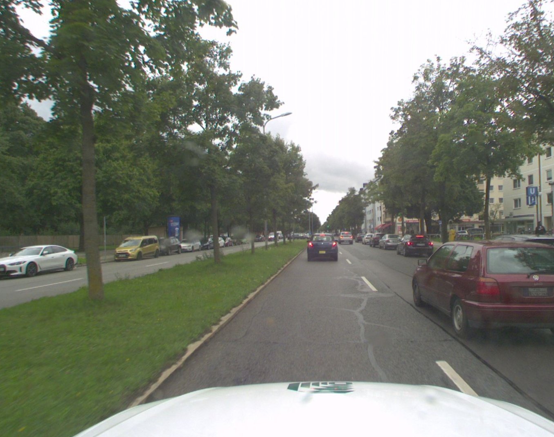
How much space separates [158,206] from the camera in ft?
165

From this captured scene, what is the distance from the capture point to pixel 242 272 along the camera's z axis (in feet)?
44.3

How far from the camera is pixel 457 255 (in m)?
5.82

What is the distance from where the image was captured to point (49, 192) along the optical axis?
116ft

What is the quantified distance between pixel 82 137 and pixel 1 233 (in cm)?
4720

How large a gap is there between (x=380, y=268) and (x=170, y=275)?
8.33m

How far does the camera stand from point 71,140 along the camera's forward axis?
8145 mm

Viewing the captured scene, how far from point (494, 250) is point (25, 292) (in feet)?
42.2

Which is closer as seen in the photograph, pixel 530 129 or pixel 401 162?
pixel 530 129

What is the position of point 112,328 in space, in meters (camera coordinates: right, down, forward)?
(-2.37, 1.61, 6.02)

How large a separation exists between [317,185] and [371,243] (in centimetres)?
1211

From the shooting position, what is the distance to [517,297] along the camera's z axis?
4430 mm

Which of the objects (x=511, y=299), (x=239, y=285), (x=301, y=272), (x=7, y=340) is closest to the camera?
(x=511, y=299)

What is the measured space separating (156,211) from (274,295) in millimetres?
46668

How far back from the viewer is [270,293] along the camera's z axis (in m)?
9.83

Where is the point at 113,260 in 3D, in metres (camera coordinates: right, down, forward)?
(-11.99, 3.17, 30.89)

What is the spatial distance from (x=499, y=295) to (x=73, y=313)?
6.41 metres

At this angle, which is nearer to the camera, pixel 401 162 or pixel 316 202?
pixel 401 162

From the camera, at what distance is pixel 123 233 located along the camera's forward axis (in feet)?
251

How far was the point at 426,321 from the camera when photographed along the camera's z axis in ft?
21.0

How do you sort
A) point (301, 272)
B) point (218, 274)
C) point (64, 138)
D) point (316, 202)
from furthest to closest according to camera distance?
point (316, 202)
point (301, 272)
point (218, 274)
point (64, 138)

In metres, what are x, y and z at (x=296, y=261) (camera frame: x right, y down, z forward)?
(1.11, 2.28, 21.26)
